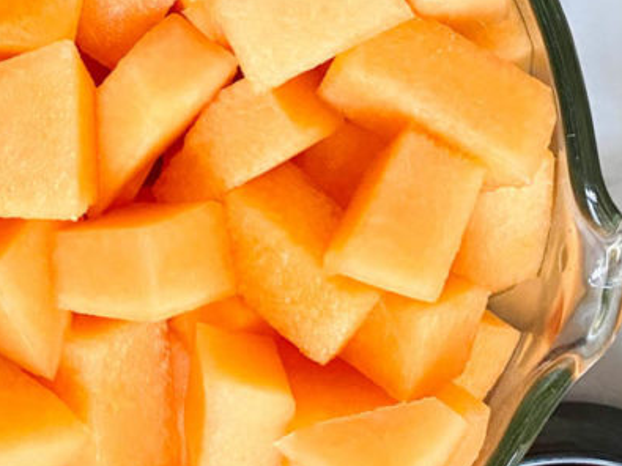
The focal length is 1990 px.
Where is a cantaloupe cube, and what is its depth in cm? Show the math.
Location: (444, 95)
Edges: (337, 57), (550, 133)
Apparent size = √((550 − 337)² + (133 − 57)²) = 226 px
Actual size ≈ 3.5 cm
Depth = focal length × actual size ÷ apparent size = 1990 × 3.5 ÷ 226 = 30.8 cm
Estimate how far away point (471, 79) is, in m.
0.305
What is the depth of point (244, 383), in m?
0.291
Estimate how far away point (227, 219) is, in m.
0.301
